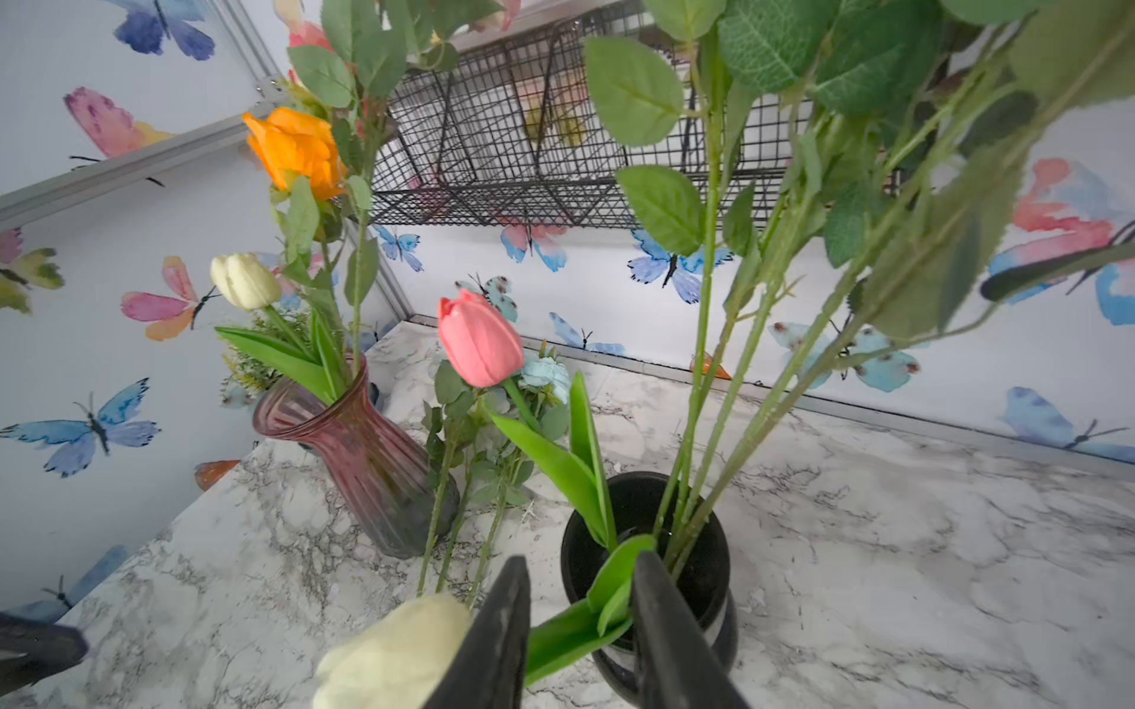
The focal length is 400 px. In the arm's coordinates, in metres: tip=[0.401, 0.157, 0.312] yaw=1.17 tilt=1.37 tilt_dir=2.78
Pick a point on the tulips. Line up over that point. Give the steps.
Tulips: pixel (480, 337)
Going straight down, the gripper lands: below the picture
Error right in the picture ≈ -0.044 m
Error up in the picture ≈ 0.103 m
Picture right, in the arm's axes = (cos(yaw), sin(yaw)) = (cos(1.17), sin(1.17)) = (0.390, 0.921)
Picture up, in the arm's axes = (-sin(yaw), cos(yaw)) = (-0.921, 0.390)
Move = error right × picture right + error up × picture up = -0.044 × (0.390, 0.921) + 0.103 × (-0.921, 0.390) = (-0.112, 0.000) m
New position = tip + move = (0.401, 0.157) + (-0.112, 0.000) = (0.289, 0.157) m
Distance to move = √((-0.112)² + 0.000²) = 0.112 m
Lined up to begin with (within 0.02 m)? 0.112 ≥ 0.02, so no
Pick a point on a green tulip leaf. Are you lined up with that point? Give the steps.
Green tulip leaf: pixel (607, 590)
Going straight down, the gripper lands: below the picture
Error right in the picture ≈ -0.001 m
Error up in the picture ≈ 0.027 m
Picture right, in the arm's axes = (cos(yaw), sin(yaw)) = (cos(1.17), sin(1.17)) = (0.390, 0.921)
Picture up, in the arm's axes = (-sin(yaw), cos(yaw)) = (-0.921, 0.390)
Move = error right × picture right + error up × picture up = -0.001 × (0.390, 0.921) + 0.027 × (-0.921, 0.390) = (-0.025, 0.010) m
New position = tip + move = (0.401, 0.157) + (-0.025, 0.010) = (0.376, 0.167) m
Distance to move = √((-0.025)² + 0.010²) = 0.027 m
Lined up (within 0.02 m)? 0.027 ≥ 0.02, so no
